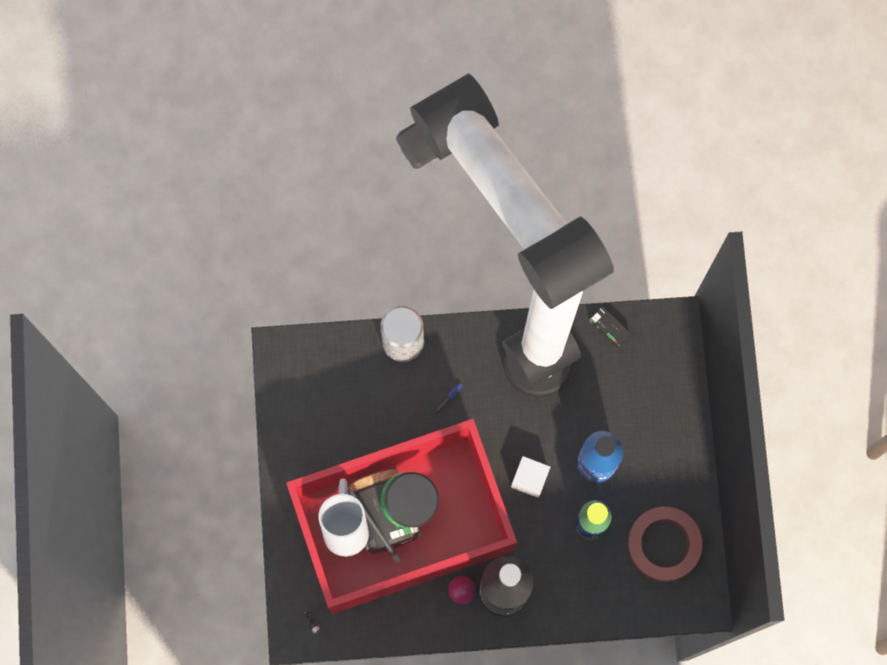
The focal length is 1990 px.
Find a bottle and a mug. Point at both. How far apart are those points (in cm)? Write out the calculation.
Bottle: pixel (599, 456), depth ~ 299.1 cm
Mug: pixel (343, 523), depth ~ 304.1 cm
Difference in the image plane ~ 40.3 cm
Depth difference = 304.1 - 299.1 = 5.0 cm
Straight-line distance = sqrt(difference in the image plane**2 + depth difference**2) = sqrt(40.3**2 + 5.0**2) = 40.6 cm
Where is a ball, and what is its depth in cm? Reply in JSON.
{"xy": [462, 590], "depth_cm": 305.8}
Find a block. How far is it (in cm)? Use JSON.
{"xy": [530, 476], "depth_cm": 309.2}
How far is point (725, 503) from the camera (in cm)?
307.2
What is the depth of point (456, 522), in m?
3.12
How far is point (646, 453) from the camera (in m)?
3.15
